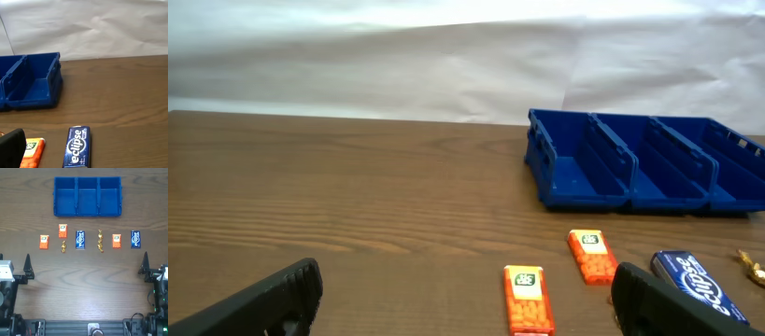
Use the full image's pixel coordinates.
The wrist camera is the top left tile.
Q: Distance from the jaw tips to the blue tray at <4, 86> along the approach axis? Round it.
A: 23 cm
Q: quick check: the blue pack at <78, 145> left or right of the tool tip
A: Left
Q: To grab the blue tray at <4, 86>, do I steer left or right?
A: Left
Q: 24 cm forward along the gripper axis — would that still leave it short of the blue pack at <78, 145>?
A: No
